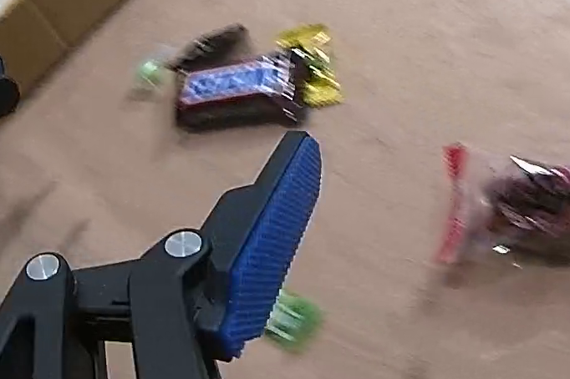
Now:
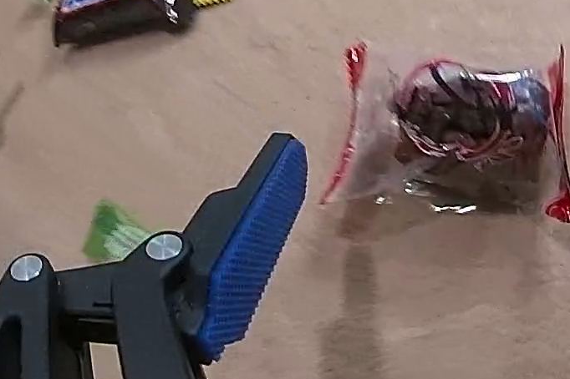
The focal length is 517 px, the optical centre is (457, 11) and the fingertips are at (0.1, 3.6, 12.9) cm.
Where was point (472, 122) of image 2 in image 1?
[550, 203]
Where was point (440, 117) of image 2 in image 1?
[526, 200]
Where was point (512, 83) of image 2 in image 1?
out of view
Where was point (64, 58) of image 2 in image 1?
[180, 140]
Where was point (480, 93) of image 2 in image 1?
[554, 182]
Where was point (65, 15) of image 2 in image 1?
[187, 106]
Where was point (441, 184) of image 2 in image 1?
[521, 246]
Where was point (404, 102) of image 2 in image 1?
[500, 189]
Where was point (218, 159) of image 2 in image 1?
[342, 232]
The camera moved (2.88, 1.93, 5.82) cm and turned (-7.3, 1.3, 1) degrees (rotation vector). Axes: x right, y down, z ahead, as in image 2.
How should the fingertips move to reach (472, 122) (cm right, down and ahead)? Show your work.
Match in image 1: (550, 203)
Lens distortion: too large to triangulate
Depth ~ 13.6 cm
Right of the camera = (x - centre x) * depth / focal length = (472 - 457) * 13.6 / 517 = 0.4 cm
Down from the camera = (y - centre y) * depth / focal length = (122 - 11) * 13.6 / 517 = 2.9 cm
From the fingertips = (right, down, depth) - fingertips = (0.4, 2.9, 13.6) - (0.1, 3.6, 12.9) = (0.3, -0.7, 0.7) cm
Would closing now pinch that exact spot? maybe
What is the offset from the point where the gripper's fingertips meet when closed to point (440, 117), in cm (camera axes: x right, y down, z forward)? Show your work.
Match in image 1: (526, 200)
Lens distortion: too large to triangulate
Depth ~ 13.9 cm
Right of the camera = (x - centre x) * depth / focal length = (440 - 457) * 13.9 / 517 = -0.5 cm
Down from the camera = (y - centre y) * depth / focal length = (117 - 11) * 13.9 / 517 = 2.8 cm
From the fingertips = (right, down, depth) - fingertips = (-0.5, 2.8, 13.9) - (0.1, 3.6, 12.9) = (-0.6, -0.8, 1.0) cm
Would closing now pinch that exact spot? maybe
